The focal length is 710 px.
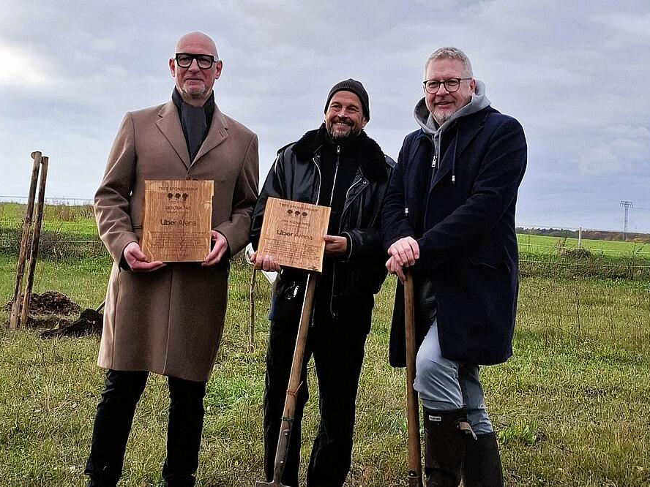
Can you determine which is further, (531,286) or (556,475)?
(531,286)

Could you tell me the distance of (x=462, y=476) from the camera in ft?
11.1

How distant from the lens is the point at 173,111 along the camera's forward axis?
3652 mm

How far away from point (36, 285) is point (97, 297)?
6.21 feet

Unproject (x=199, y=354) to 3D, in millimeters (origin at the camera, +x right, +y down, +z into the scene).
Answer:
(-640, 565, 3630)

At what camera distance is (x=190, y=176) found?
3.60 m

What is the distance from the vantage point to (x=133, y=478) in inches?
160

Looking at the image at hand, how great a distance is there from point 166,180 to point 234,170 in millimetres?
405

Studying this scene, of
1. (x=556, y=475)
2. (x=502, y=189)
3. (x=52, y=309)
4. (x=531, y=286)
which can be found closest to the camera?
(x=502, y=189)

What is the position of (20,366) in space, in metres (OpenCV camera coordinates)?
(-2.81, 1.14, 6.59)

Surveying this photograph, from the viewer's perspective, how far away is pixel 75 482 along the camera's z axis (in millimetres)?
4015

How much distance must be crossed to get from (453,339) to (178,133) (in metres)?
1.70

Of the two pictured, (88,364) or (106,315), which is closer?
(106,315)

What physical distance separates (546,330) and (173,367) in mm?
7265

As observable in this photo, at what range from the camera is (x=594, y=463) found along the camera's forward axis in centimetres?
445

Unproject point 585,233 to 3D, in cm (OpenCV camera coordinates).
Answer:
(1053, -40, 2882)

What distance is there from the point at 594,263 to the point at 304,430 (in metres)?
14.9

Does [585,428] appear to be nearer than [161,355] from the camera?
No

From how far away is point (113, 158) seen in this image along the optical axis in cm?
361

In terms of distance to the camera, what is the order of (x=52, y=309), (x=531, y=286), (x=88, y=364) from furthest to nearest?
(x=531, y=286) → (x=52, y=309) → (x=88, y=364)

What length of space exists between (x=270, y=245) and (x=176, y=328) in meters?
0.64

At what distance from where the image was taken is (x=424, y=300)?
3.44m

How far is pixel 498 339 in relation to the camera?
3.24 meters
